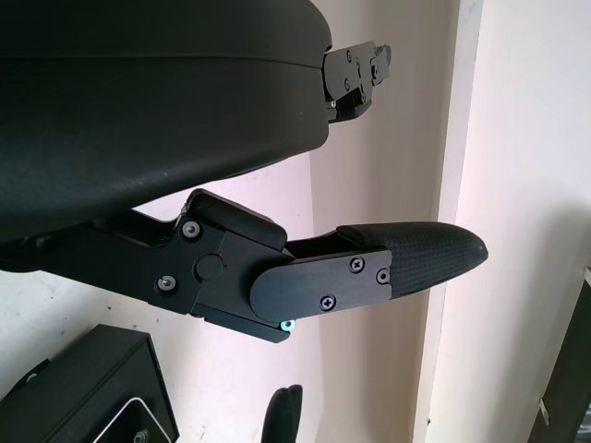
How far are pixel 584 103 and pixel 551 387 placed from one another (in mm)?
436

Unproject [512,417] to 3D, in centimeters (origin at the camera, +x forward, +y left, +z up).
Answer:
(62.6, -37.9, -34.8)

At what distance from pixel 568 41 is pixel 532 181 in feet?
0.513

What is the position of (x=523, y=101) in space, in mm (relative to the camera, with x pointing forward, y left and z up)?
(411, -262, 134)

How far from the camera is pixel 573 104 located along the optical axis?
0.401m

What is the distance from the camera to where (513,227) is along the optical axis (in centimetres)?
47.6

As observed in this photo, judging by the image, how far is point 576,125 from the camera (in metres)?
0.409

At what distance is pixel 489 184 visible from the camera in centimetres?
45.8

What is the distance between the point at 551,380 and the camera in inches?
22.26

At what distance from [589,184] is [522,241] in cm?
10.1

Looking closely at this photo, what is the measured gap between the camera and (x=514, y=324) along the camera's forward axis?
21.31 inches

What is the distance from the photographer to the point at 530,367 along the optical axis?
1.869 ft

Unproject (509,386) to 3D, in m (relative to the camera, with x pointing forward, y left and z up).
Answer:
(0.596, -0.356, -0.280)

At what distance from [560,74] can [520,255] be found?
231 mm

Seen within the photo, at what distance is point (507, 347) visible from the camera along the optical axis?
1.846 feet

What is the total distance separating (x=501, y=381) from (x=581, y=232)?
28.8cm

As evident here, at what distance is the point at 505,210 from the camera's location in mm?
469

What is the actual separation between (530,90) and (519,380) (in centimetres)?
46.0
